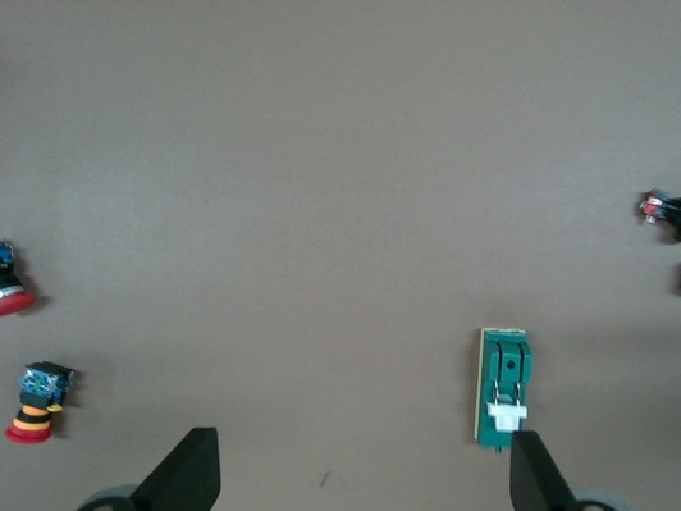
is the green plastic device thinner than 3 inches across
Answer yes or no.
Yes.
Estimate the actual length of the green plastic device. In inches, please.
Roughly 5.0 inches.
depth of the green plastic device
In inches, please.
Roughly 19.1 inches from the viewpoint.
